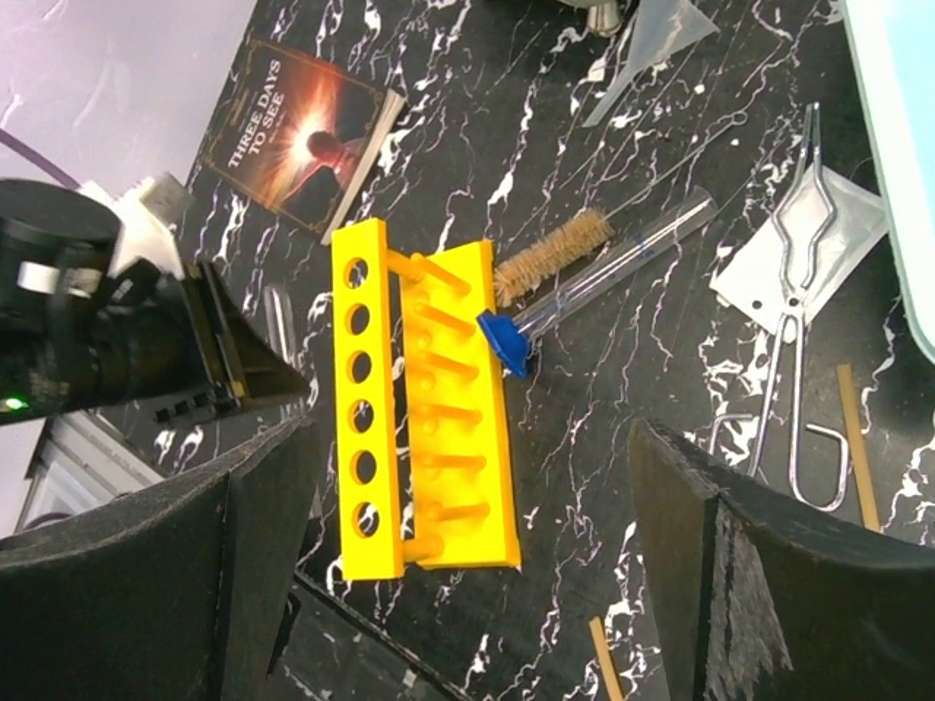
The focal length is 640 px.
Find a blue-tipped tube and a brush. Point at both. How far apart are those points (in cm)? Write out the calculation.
Blue-tipped tube: pixel (596, 273), depth ≈ 42.0 cm
Brush: pixel (554, 253), depth ≈ 43.7 cm
Offset in the image plane ≈ 3.1 cm
Depth offset = 43.7 − 42.0 = 1.7 cm
Straight-line distance = √(offset in the image plane² + depth offset²) = √(3.1² + 1.7²) = 3.5 cm
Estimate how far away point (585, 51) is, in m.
0.47
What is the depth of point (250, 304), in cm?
59.4
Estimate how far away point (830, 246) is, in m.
0.37
